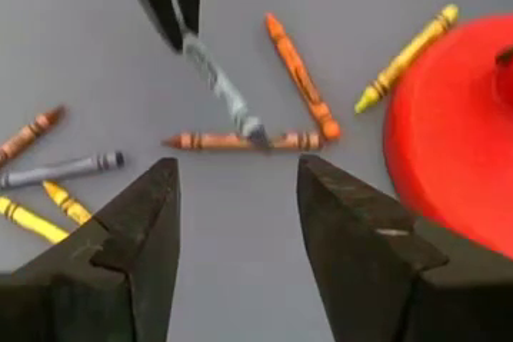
**If a tape measure were stretched from the yellow crayon near 437,27 to the blue-grey crayon near 97,163, which way would it unroll in the image, left or right?**
Left.

**If I poke the right side of the blue-grey crayon near 97,163, as seen in the image, does it move closer to the yellow crayon near 437,27?**
No.

**If a level laser beam moves downward across the image from its top, which of the pale orange crayon near 319,109 or the yellow crayon near 437,27 does it cross first?**
The yellow crayon.

**If the photo were flipped upside down, which of the pale orange crayon near 319,109 or the yellow crayon near 437,27 would end up nearer the top edge?**
The pale orange crayon.

